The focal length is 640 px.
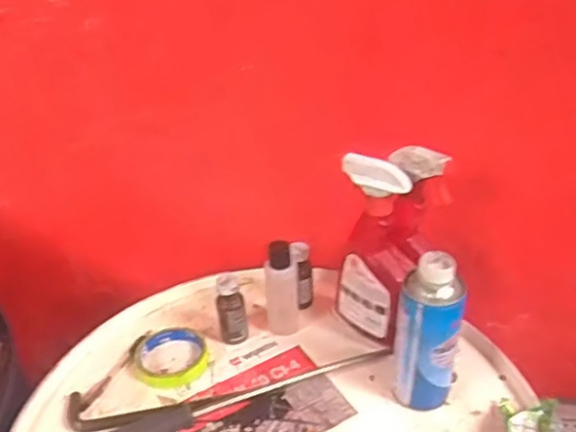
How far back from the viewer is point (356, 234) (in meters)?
0.754

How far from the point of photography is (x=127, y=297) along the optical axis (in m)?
0.992

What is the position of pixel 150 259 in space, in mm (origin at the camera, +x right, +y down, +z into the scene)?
(-208, 65, 964)

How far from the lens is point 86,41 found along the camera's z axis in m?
0.784

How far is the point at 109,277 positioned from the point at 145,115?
281 mm

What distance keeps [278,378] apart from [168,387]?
0.130 m

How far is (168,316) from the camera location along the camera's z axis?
85.2cm

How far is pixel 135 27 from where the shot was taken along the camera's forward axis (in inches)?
30.26

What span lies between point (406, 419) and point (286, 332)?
187mm

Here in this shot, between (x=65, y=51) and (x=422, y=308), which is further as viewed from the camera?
(x=65, y=51)

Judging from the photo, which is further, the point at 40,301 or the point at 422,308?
the point at 40,301

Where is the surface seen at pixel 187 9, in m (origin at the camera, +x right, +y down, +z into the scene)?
(-0.119, -0.245, 0.751)

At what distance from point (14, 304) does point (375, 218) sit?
619 millimetres

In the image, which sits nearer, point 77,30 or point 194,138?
point 77,30

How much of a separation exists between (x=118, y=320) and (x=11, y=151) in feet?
0.935

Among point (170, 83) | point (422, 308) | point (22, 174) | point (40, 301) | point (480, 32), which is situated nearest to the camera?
point (422, 308)

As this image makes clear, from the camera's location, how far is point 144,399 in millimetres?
743

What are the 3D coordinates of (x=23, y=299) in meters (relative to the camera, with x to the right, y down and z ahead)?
(-0.417, 0.131, 1.007)

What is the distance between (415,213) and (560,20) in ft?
0.879

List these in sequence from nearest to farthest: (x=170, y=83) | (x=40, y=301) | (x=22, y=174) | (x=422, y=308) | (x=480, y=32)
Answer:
1. (x=422, y=308)
2. (x=480, y=32)
3. (x=170, y=83)
4. (x=22, y=174)
5. (x=40, y=301)

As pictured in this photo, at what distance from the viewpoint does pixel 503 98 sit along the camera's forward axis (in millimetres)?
831

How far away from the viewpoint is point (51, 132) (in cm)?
87.5

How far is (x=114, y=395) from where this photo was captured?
74.6cm
